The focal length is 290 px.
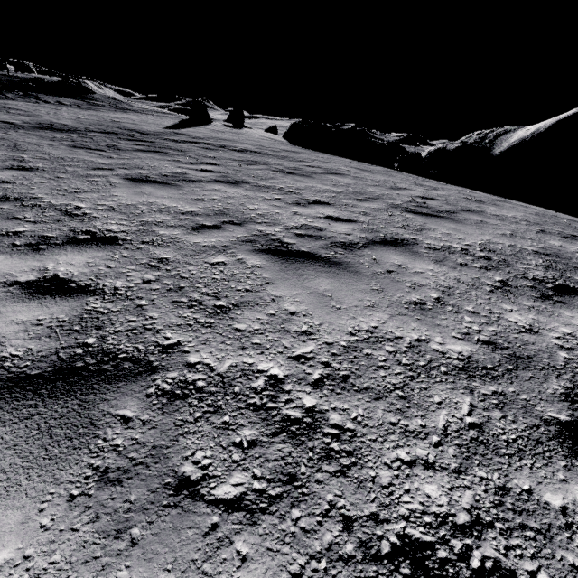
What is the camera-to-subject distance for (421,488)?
1.40 metres

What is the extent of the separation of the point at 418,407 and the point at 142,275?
258cm

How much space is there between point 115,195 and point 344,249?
3.90 meters

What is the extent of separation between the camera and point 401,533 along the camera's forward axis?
1.23 meters

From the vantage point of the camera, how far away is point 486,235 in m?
5.43

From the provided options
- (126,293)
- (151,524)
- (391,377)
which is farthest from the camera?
(126,293)

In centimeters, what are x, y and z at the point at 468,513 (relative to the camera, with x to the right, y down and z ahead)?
(82, 103, 133)

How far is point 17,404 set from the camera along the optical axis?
1528 mm

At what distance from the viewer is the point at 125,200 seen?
183 inches

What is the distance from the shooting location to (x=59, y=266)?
8.98 feet

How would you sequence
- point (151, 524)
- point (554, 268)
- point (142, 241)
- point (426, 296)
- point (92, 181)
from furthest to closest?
1. point (92, 181)
2. point (554, 268)
3. point (142, 241)
4. point (426, 296)
5. point (151, 524)

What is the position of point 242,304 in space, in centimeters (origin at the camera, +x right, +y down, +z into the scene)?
(-41, 14, 254)

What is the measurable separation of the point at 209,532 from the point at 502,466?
1509mm

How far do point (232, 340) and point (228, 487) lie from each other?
39.1 inches

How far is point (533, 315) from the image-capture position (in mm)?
3012

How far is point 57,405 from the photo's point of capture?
5.07 feet

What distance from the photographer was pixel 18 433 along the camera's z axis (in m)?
1.40

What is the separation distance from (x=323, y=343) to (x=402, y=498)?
3.50ft

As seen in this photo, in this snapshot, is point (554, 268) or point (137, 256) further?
point (554, 268)

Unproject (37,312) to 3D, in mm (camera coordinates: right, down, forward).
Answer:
(-1873, 178, 2152)

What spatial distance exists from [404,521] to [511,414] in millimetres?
1100

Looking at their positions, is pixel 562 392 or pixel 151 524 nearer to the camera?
pixel 151 524

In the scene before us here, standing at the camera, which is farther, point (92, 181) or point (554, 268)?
point (92, 181)
